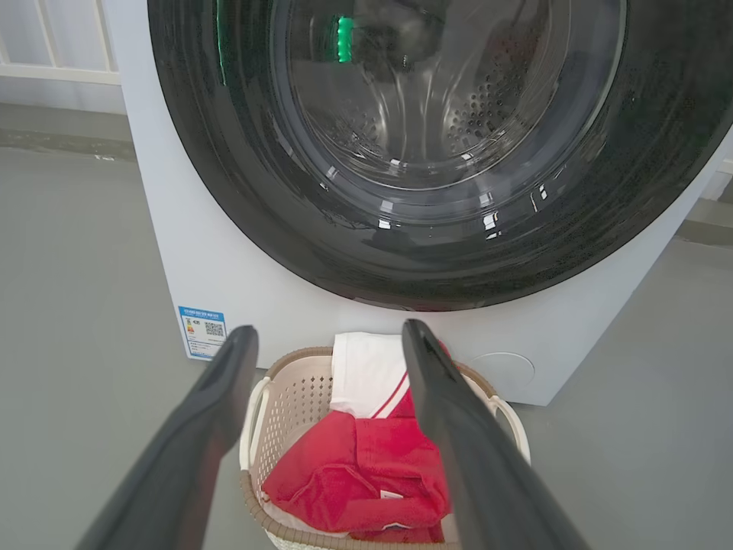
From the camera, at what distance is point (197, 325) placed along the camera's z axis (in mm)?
520

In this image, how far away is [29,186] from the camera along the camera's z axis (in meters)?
0.93

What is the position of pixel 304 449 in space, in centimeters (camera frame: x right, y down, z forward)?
(-7.4, 20.8, 44.3)

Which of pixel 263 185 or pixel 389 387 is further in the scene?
pixel 389 387

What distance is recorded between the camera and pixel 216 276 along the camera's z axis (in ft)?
1.52

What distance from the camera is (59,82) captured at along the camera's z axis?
3.552 ft

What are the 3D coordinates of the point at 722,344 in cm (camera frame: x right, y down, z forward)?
(72.9, 14.3, 78.7)

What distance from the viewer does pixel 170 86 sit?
301mm

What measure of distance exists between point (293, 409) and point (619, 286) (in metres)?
0.43

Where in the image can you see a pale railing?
[5,73]

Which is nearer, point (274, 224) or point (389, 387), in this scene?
point (274, 224)

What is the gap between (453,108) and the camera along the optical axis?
1.158ft

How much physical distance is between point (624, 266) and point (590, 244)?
3.89 inches

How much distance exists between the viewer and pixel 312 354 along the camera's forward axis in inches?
18.59

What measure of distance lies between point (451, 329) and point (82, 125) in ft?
4.14

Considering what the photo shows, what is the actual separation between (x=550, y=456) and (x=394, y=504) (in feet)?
0.92

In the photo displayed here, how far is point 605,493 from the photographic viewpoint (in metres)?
0.51

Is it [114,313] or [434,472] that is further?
[114,313]
